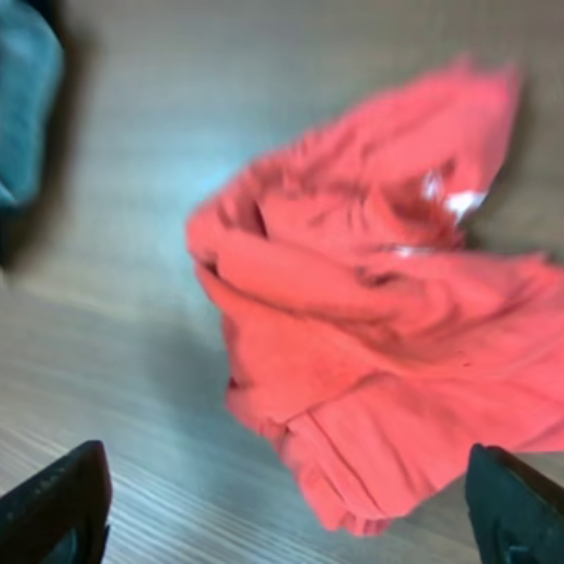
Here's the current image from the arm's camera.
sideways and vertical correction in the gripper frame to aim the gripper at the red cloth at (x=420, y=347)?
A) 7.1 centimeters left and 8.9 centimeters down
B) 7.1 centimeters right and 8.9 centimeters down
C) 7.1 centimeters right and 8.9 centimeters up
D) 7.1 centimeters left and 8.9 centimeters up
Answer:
B
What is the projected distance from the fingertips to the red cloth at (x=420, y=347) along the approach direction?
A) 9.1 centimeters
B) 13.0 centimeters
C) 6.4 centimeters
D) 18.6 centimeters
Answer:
D
